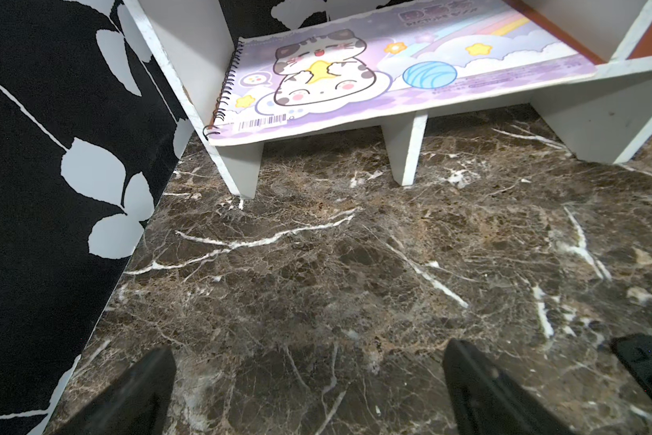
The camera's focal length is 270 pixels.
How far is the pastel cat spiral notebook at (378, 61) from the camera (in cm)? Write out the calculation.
Real size ≈ 27.7 cm
Opposite edges: (222, 92), (543, 29)
Apparent size = √((543 - 222)² + (92 - 29)²) = 327 px
Distance from the camera = focal length × real size / apparent size = 270 × 27.7 / 327 = 22.9 cm
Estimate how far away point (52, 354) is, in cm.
29.2
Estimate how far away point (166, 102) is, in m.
0.494
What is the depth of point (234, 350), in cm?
24.4
